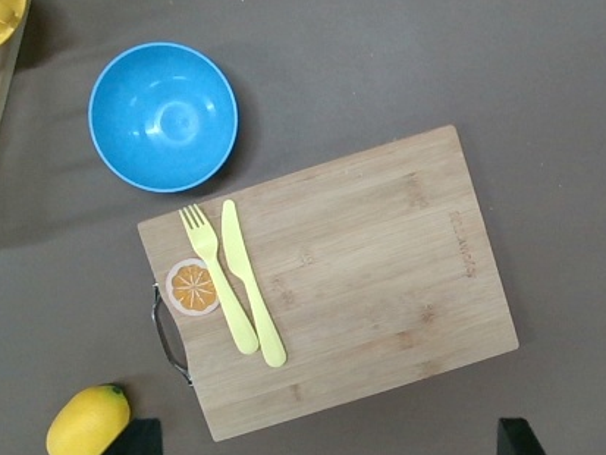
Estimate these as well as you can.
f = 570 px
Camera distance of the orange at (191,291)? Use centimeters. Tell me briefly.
About 55.8 cm from the camera.
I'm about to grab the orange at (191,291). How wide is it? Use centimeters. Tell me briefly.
My estimate is 4.6 cm.
